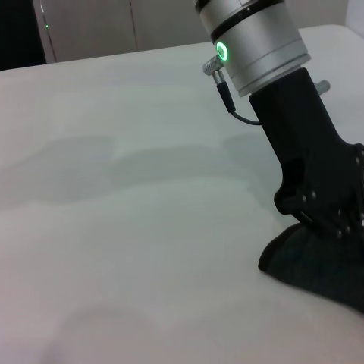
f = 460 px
[request] Between the spot at column 322, row 207 and the spot at column 74, row 123, which is nearer the lens? Answer in a sentence.
[reply] The spot at column 322, row 207 is in front.
[request] How far is the spot at column 319, row 196 from where the picture was taken? Answer in a sentence.
[reply] Its depth is about 316 mm.
[request] For my depth test, please say which of the spot at column 134, row 166 and the spot at column 246, row 106 is the farther object. Answer in a sentence.
[reply] It's the spot at column 246, row 106.
[request] Quick one: depth of the spot at column 124, row 191? Tell me briefly.
[reply] Roughly 469 mm.
